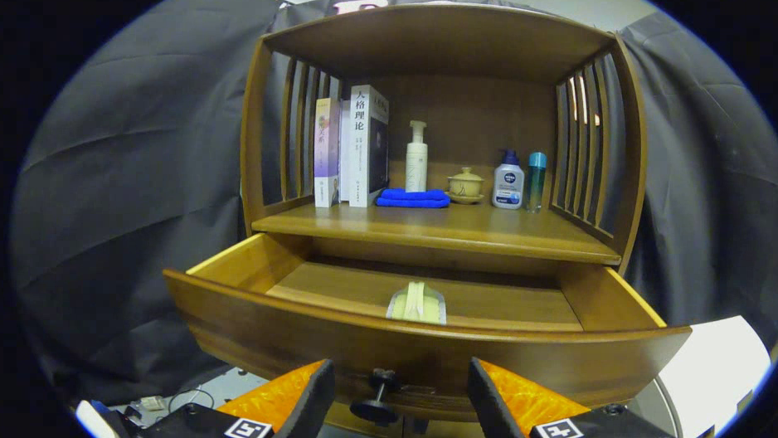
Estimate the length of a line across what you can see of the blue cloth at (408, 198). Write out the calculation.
Physical size ≈ 12.7 cm
Edge pixels: (379, 197), (449, 200)
Apparent size = √((449 − 379)² + (200 − 197)²) = 70 px
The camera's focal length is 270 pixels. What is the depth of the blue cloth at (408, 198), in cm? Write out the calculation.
Depth = focal length × physical size ÷ apparent size = 270 × 12.7 ÷ 70 = 49.0 cm
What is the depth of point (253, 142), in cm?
32.3
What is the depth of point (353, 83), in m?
0.545
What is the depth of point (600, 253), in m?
0.270
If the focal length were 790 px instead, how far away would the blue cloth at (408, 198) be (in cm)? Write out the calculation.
Depth = focal length × physical size ÷ apparent size = 790 × 12.7 ÷ 70 = 143.3 cm
